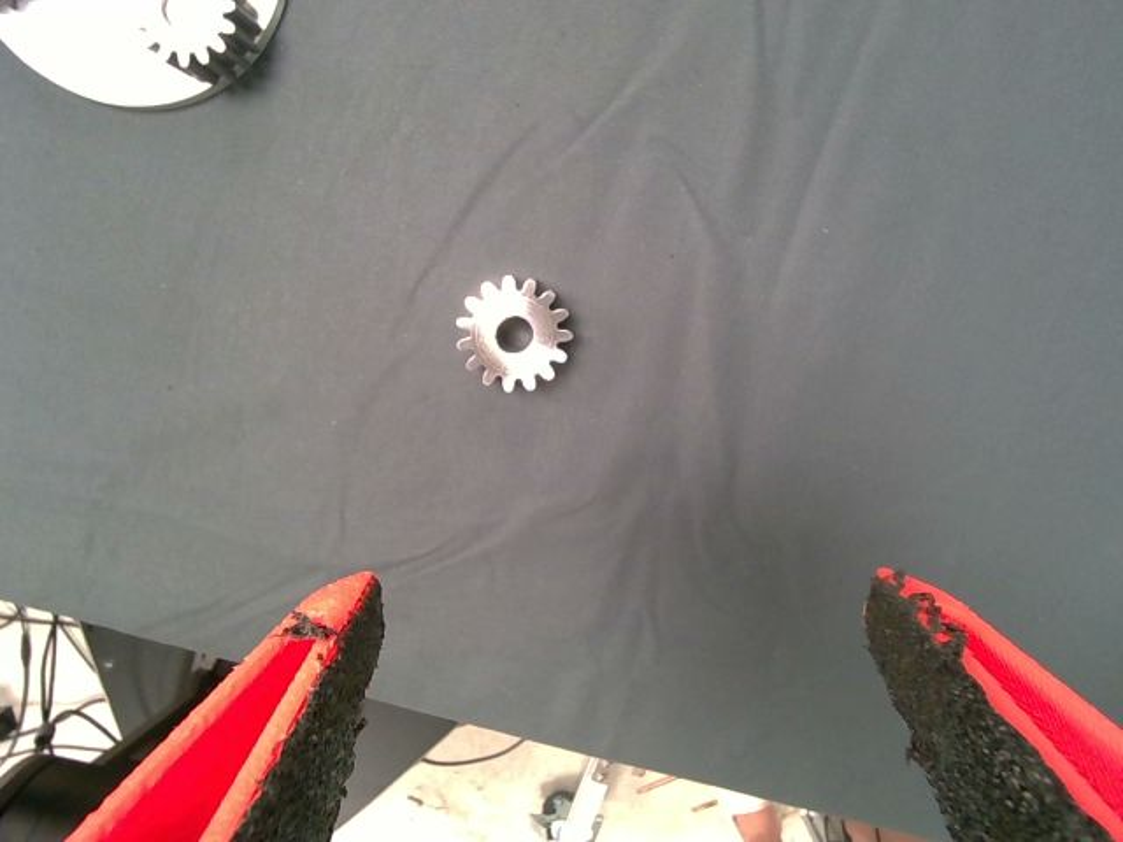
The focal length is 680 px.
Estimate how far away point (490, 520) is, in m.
0.340
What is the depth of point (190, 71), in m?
0.277
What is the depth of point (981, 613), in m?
0.357
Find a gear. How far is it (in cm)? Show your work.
Location: (504, 306)
Opposite edges: (470, 315), (567, 356)
Apparent size = √((567 - 470)² + (356 - 315)²) = 105 px
Actual size ≈ 4.6 cm
Depth = focal length · actual size / apparent size = 680 · 4.6 / 105 = 29.8 cm
